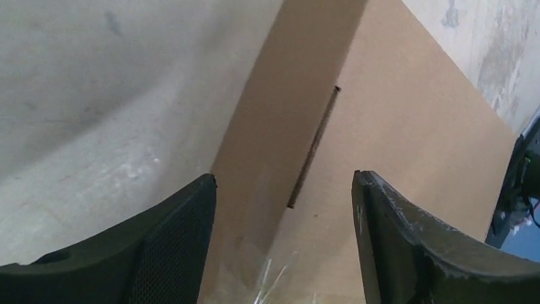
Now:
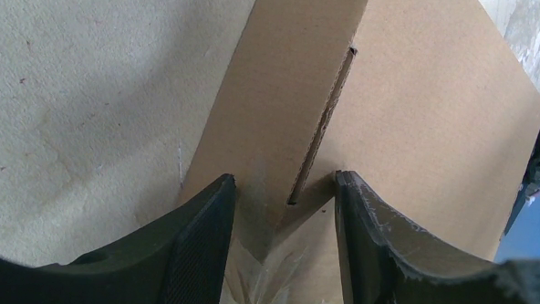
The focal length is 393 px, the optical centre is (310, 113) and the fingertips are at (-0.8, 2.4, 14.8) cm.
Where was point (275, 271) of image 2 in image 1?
[276, 262]
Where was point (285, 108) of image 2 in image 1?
[285, 133]
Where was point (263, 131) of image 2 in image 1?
[267, 152]
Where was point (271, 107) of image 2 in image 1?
[274, 132]
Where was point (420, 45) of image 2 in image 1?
[392, 84]
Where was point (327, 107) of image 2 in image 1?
[317, 132]
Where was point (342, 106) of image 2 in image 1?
[330, 131]
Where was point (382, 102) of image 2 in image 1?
[362, 129]
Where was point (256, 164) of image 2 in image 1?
[261, 177]
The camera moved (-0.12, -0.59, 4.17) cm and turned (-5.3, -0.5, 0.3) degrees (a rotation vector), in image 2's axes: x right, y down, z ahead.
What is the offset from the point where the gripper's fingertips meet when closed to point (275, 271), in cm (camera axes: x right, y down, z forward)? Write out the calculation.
Match in image 1: (276, 262)
Lens distortion: small
Corrected for the turn = (276, 262) rotated by (5.3, 0.5, -0.3) degrees = (281, 222)
Parallax in y = 222 - 271 = -49 px
Pixels from centre = 222 - 113 = 109 px
Depth = (focal length · move down - pixels from centre · move ahead) / parallax = (393 · (-0.59) - 109 · 4.17) / (-49) = (-231.87 - 454.53) / (-49) = -686.4 / (-49) = 14.0 cm
Right of the camera = (x - centre x) · depth / focal length = (275 - 310) · 14.0 / 393 = -1.2 cm
Down from the camera = (y - centre y) · depth / focal length = (271 - 113) · 14.0 / 393 = 5.6 cm
From the fingertips = (right, down, depth) - fingertips = (-1.2, 5.6, 14.0) - (-0.8, 2.4, 14.8) = (-0.4, 3.2, -0.8) cm
Between the fingers? maybe
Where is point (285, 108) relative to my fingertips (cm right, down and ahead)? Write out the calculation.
Match in image 1: (285, 133)
Lens distortion: small
Corrected for the turn = (285, 133) rotated by (5.3, 0.5, -0.3) degrees = (288, 97)
Parallax in y = 97 - 108 = -11 px
Pixels from centre = 97 - 113 = -16 px
Depth = (focal length · move down - pixels from centre · move ahead) / parallax = (393 · (-0.59) - (-16) · 4.17) / (-11) = (-231.87 - (-66.72)) / (-11) = -165.15 / (-11) = 15.0 cm
Right of the camera = (x - centre x) · depth / focal length = (285 - 310) · 15.0 / 393 = -1.0 cm
Down from the camera = (y - centre y) · depth / focal length = (108 - 113) · 15.0 / 393 = -0.2 cm
From the fingertips = (right, down, depth) - fingertips = (-1.0, -0.2, 15.0) - (-0.8, 2.4, 14.8) = (-0.2, -2.6, 0.2) cm
Between the fingers? no
